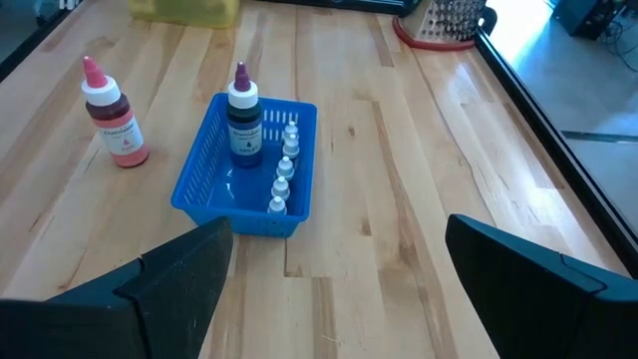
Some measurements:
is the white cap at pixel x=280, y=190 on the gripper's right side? no
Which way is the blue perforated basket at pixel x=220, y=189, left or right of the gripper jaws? left
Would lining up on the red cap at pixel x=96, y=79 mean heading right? no
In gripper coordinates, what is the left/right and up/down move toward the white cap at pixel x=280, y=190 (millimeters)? 44 left; 59 down
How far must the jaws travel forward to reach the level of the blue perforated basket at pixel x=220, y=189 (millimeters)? 220
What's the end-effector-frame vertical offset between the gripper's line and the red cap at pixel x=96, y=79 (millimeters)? 39 up
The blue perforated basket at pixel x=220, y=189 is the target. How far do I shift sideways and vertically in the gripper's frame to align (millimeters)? 112 left; 75 down
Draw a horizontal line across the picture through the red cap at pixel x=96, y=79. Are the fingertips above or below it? below
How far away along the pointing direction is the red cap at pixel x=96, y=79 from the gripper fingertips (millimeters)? 193
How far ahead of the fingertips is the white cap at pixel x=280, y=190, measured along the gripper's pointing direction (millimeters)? 180
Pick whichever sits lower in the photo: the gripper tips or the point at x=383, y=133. the gripper tips
